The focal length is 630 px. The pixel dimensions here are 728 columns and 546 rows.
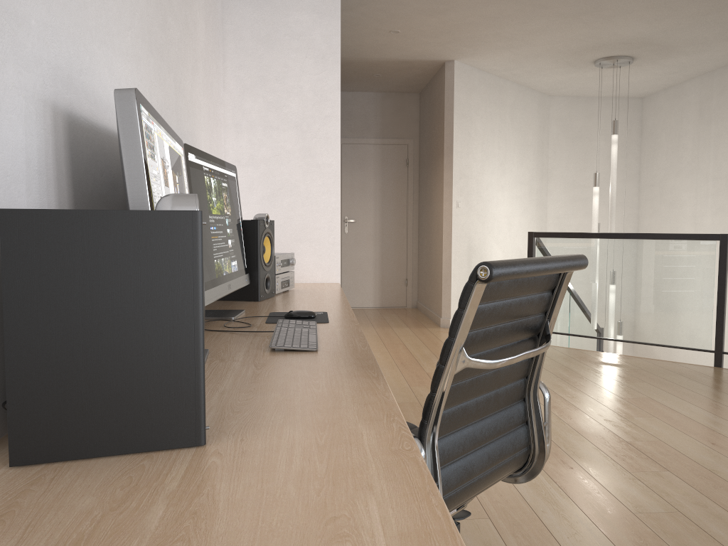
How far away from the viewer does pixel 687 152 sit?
7.13 m

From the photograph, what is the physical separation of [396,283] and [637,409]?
15.0 ft

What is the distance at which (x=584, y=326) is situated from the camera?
5.41 m

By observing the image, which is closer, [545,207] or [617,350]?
[617,350]

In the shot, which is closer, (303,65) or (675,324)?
(303,65)

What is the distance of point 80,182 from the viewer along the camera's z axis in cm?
123

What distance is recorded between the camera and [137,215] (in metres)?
0.82

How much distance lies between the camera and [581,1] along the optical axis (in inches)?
182

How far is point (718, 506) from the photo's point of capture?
7.83ft

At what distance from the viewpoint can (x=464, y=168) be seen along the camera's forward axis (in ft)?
21.4

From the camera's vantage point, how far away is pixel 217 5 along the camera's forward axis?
3.02 metres

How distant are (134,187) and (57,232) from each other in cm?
26

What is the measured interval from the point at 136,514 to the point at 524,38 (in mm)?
5633

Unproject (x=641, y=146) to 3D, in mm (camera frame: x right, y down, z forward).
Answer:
(3580, -1627, 8130)

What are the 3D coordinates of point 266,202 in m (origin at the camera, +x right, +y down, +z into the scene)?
(-0.51, -0.37, 3.29)

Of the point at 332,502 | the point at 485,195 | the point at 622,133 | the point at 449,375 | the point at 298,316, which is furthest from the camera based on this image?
the point at 622,133

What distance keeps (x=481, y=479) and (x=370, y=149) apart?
267 inches

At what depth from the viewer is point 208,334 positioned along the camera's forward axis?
1771 millimetres

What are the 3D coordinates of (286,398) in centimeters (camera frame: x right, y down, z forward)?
(-14, 22, 112)

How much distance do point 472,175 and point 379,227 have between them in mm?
1664

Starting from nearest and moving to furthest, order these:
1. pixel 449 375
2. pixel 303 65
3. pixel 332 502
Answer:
pixel 332 502, pixel 449 375, pixel 303 65

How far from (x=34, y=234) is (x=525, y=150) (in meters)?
7.32

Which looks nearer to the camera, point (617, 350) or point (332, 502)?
point (332, 502)
